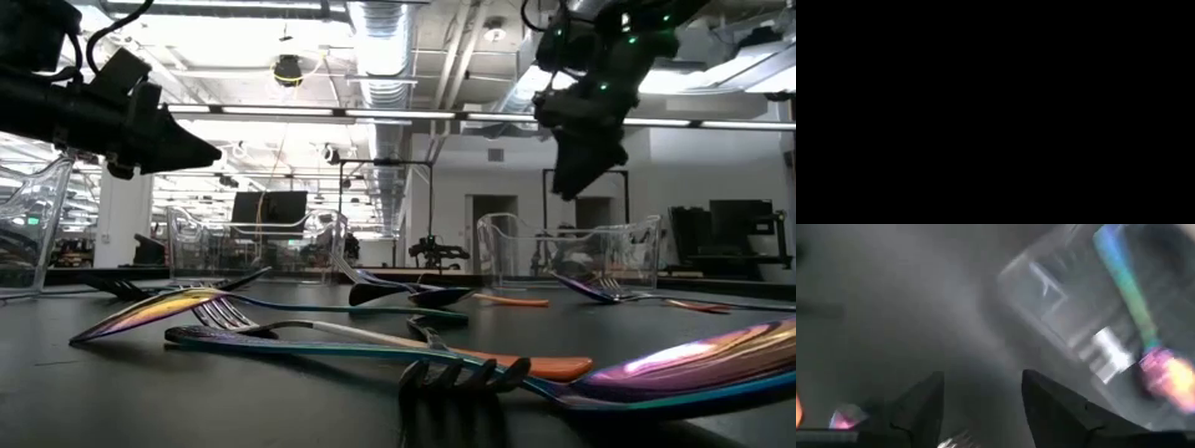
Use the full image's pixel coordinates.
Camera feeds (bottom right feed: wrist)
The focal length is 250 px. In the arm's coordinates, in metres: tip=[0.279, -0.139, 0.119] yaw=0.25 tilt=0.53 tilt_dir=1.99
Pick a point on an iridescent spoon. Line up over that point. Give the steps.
Iridescent spoon: pixel (1138, 323)
Where the gripper would land: (984, 379)
Error right in the image: about 0.133 m
Error up in the image: about 0.048 m
Image right, in the arm's axes = (cos(yaw), sin(yaw)) = (cos(0.25), sin(0.25)) = (0.969, 0.247)
Image up, in the arm's axes = (-sin(yaw), cos(yaw)) = (-0.247, 0.969)
Move = error right * image right + error up * image up = 0.133 * (0.969, 0.247) + 0.048 * (-0.247, 0.969) = (0.117, 0.079) m
Target = tip + move = (0.279, -0.139) + (0.117, 0.079) = (0.396, -0.060) m
Distance to move = sqrt(0.117^2 + 0.079^2) = 0.141 m
Already lined up (within 0.02 m)? 0.141 >= 0.02, so no
